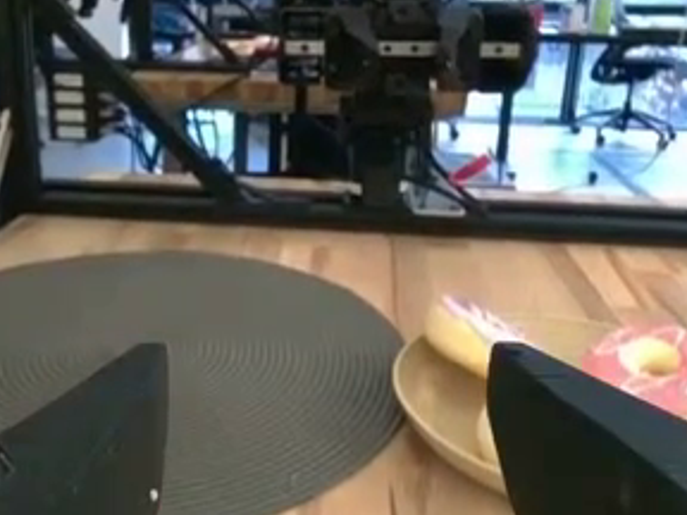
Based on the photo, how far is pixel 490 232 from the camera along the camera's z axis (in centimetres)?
75.7

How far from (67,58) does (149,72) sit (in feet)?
3.472

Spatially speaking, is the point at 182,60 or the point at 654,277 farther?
the point at 182,60

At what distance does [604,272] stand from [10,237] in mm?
526

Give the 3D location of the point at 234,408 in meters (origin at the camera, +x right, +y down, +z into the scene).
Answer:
(-0.063, 0.086, 0.438)

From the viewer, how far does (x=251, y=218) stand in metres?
0.753

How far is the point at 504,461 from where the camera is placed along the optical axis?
0.105 meters

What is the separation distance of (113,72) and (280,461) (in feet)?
1.495

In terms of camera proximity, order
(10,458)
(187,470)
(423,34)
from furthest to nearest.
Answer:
1. (423,34)
2. (187,470)
3. (10,458)

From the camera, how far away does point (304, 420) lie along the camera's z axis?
434 millimetres

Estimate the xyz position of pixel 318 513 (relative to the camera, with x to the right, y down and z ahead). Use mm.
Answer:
(-13, 119, 363)

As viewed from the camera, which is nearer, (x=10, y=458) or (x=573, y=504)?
(x=10, y=458)

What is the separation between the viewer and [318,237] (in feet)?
2.392

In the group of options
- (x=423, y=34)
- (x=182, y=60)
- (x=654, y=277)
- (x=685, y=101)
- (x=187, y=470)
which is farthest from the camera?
(x=685, y=101)

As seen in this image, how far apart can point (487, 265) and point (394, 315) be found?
5.60 inches

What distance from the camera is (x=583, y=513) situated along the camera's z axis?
3.39 inches

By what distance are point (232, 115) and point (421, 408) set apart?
4.963ft

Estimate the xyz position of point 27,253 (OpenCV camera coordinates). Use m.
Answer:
(-0.274, -0.003, 0.650)

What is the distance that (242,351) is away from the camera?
50.5 cm

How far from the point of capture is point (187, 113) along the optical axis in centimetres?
171.0

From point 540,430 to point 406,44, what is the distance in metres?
0.507

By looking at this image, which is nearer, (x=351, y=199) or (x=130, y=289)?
(x=130, y=289)

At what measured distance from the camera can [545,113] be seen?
173.33 inches
